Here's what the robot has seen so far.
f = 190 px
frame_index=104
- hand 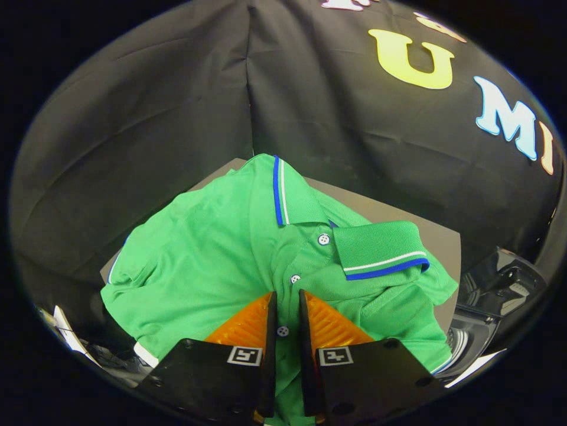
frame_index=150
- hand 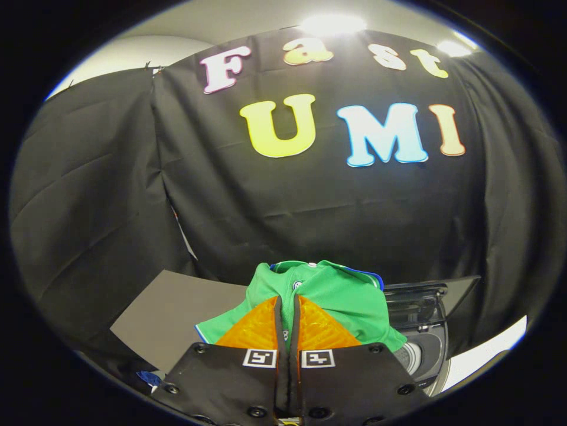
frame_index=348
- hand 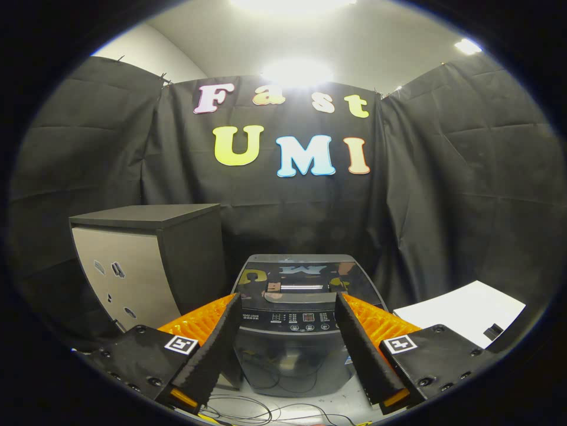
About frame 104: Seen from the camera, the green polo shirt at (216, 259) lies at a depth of 16.1 cm.
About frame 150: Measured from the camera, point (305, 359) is 5.7 cm away.
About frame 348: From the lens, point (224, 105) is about 108.7 cm away.
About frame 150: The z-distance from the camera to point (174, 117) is 73.7 cm.
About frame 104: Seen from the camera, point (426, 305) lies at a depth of 10.0 cm.
